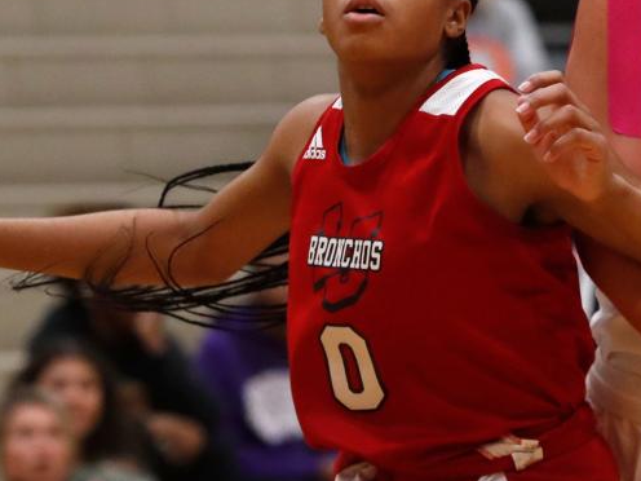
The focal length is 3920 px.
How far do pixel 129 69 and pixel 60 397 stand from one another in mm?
3649

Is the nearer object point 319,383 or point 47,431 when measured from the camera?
point 319,383

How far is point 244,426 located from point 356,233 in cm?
601

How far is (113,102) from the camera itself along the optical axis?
13.6m

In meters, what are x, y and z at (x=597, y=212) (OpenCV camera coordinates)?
(0.33, -0.03, 4.69)

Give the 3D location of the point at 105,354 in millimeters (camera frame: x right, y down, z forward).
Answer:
(-596, 317, 10891)

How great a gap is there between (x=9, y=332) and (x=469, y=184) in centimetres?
733

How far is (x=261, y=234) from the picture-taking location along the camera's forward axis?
223 inches

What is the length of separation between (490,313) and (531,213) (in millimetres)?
147

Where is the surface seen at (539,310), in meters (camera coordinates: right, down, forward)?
(0.28, 0.09, 4.98)

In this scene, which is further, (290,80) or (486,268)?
(290,80)

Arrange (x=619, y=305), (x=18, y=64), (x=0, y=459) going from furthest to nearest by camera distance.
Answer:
(x=18, y=64) > (x=0, y=459) > (x=619, y=305)

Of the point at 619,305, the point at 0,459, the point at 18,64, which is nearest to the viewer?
the point at 619,305

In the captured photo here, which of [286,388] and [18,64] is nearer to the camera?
[286,388]

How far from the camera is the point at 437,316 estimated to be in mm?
4904

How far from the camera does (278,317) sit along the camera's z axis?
6.20m

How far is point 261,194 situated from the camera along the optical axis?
5.59 meters

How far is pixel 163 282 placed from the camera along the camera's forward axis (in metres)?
5.76

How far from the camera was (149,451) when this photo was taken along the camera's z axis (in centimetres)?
1050

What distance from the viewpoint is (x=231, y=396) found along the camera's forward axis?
36.1 ft

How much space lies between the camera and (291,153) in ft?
18.0

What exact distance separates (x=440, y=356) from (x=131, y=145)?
8180 mm

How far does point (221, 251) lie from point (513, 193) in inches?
35.1
